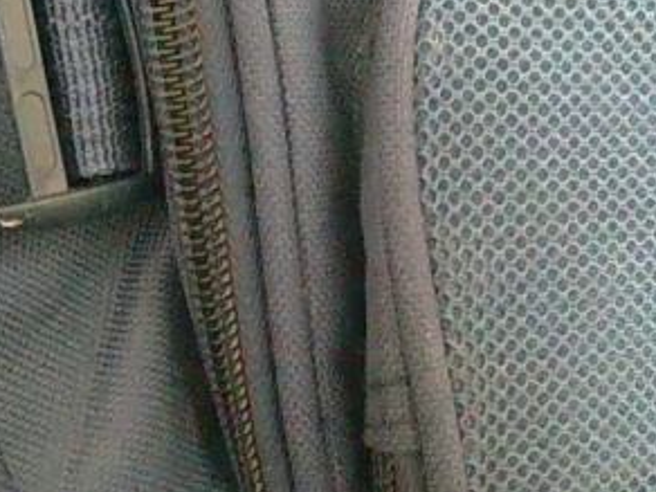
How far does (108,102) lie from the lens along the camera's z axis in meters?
0.124

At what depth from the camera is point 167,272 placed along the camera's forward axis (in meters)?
0.135

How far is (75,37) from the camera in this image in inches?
4.75

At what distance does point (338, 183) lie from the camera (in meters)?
0.124

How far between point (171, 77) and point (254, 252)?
26 mm

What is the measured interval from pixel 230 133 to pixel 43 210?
2.8 centimetres

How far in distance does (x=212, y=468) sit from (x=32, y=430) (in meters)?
0.030

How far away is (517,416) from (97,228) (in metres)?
0.065

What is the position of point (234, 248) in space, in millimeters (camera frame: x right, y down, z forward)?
(-13, 0, 122)

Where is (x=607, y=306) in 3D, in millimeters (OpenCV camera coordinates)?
(37, 8, 119)

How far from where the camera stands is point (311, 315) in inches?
4.89

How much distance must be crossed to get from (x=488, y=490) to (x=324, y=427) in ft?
0.081

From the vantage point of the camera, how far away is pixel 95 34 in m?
0.122

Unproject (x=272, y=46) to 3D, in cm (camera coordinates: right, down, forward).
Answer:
(-0.7, -2.6, 11.6)

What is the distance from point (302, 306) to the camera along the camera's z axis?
0.406 feet

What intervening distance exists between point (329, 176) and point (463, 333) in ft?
0.093

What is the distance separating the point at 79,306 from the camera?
128 mm

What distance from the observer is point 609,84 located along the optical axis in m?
0.118
